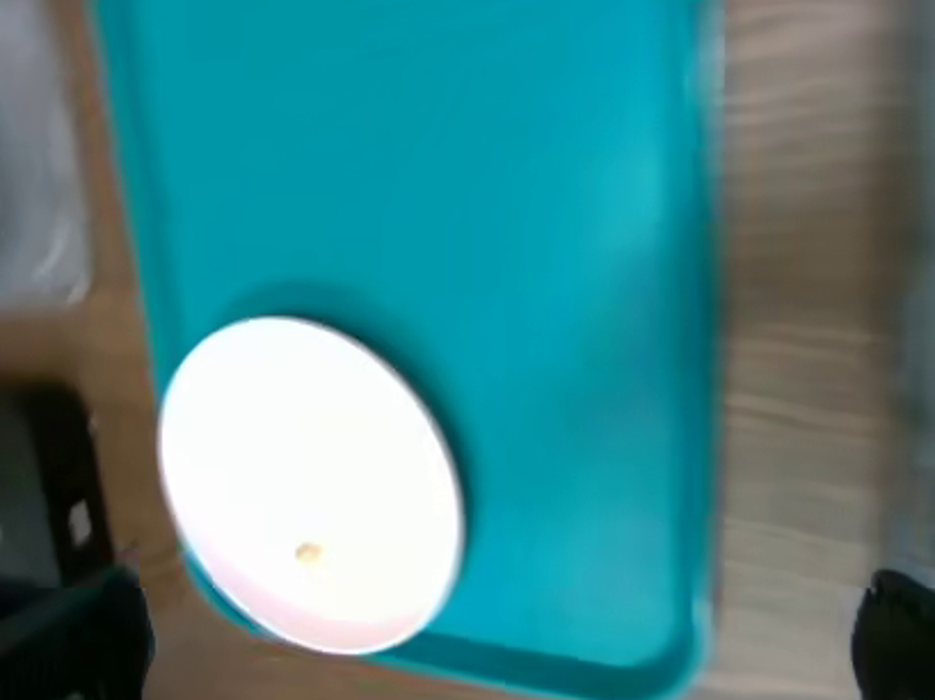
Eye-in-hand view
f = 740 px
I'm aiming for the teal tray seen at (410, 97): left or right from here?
left

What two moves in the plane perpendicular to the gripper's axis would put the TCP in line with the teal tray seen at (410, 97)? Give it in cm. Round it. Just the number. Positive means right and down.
[-4, -3]

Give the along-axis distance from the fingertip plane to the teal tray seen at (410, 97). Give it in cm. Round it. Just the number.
28

